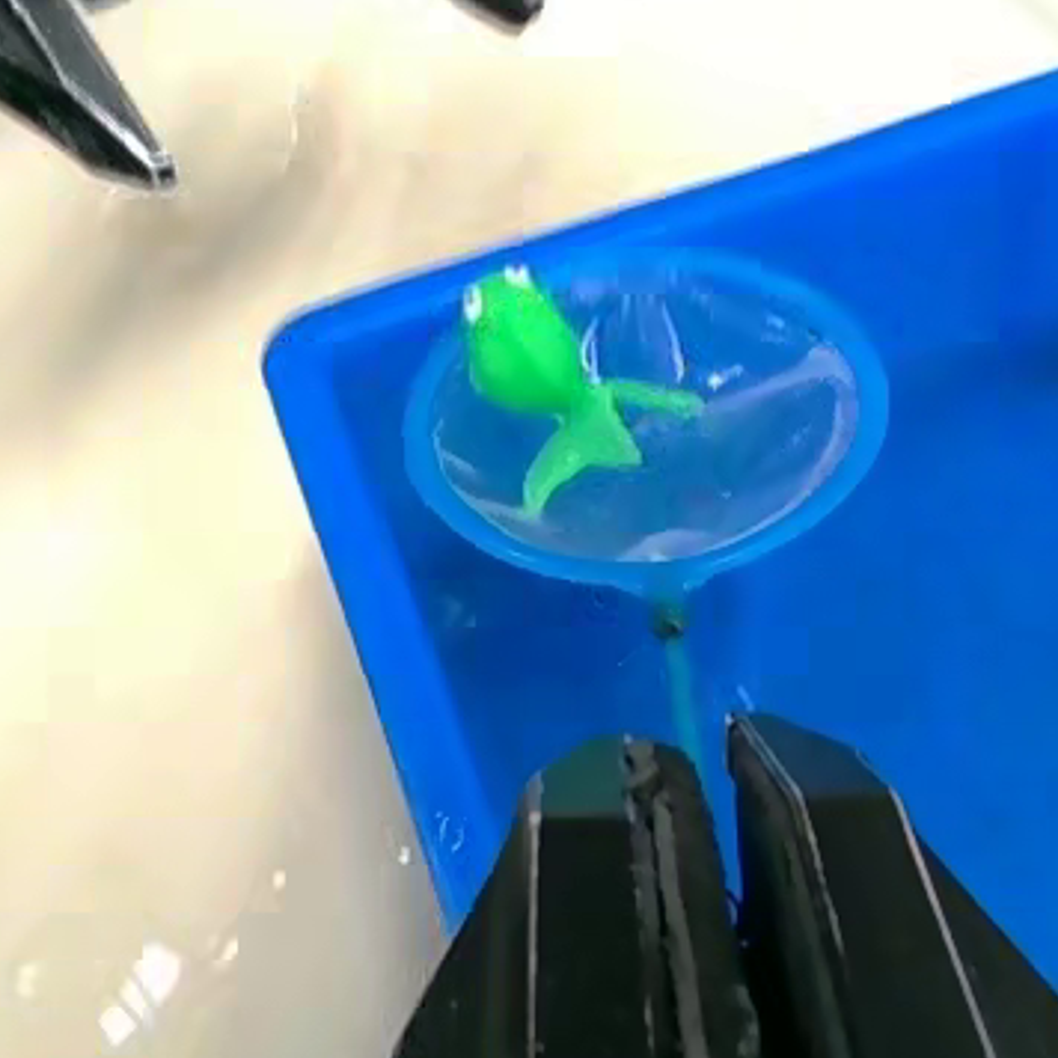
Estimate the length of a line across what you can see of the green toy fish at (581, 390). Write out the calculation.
True span ≈ 3.4 cm
Edge pixels: (521, 268), (619, 468)
Span in pixels = sqrt((619 - 521)^2 + (468 - 268)^2) = 223 px
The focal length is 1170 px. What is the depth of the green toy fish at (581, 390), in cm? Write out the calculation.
Distance = focal length * true span / span in pixels = 1170 * 3.4 / 223 = 17.8 cm
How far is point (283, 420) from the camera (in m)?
0.200
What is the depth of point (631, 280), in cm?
18.0
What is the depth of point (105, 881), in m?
0.240
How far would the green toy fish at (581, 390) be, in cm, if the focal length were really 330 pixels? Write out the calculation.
Distance = focal length * true span / span in pixels = 330 * 3.4 / 223 = 5.0 cm
